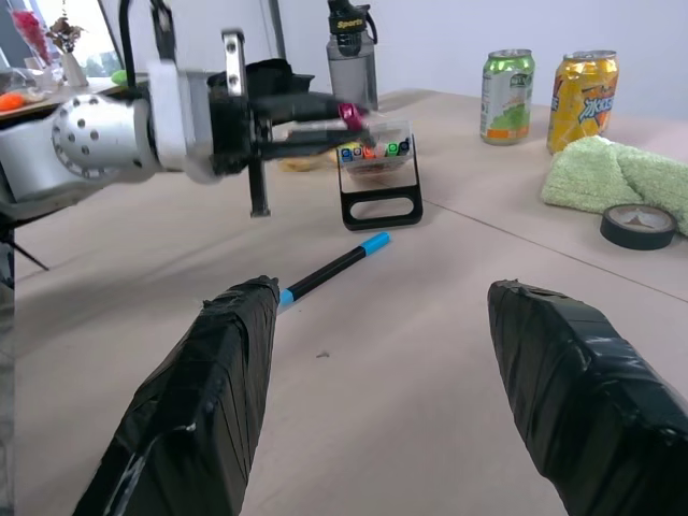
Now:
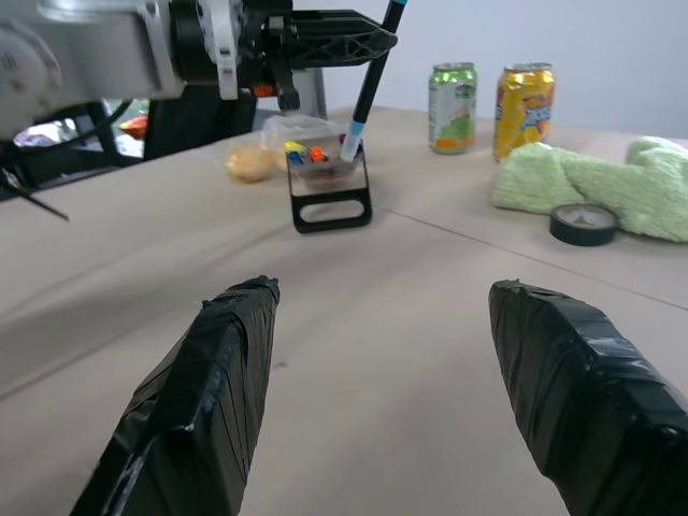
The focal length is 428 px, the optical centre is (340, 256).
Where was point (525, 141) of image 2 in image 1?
[581, 134]
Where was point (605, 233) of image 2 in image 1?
[661, 237]
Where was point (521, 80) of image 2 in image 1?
[582, 69]
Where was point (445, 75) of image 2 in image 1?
[500, 64]
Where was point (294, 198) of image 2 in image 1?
[343, 195]
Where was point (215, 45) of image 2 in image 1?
moved
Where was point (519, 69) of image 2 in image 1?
[580, 57]
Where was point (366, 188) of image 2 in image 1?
[416, 185]
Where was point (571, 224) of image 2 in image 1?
[623, 225]
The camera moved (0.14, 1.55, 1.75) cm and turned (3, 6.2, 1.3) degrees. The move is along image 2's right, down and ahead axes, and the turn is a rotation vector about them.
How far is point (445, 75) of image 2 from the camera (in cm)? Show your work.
Match in image 1: (500, 64)
Lens distortion: small
Without the rotation = (500, 64) rotated by (-3, -6.2, -1.3) degrees = (442, 93)
Disparity in y = 93 − 75 = 18 px
Pixels from centre = 93 − 256 = -163 px
Depth = (focal length × move down − pixels from centre × move ahead) / disparity = (428 × 1.55 − (-163) × 1.75) / 18 = (663.4 − (-285.25)) / 18 = 948.65 / 18 = 52.7 cm
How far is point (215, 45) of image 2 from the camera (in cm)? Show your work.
Match in image 1: it moved, so can't triangulate
Depth ≈ 24.0 cm
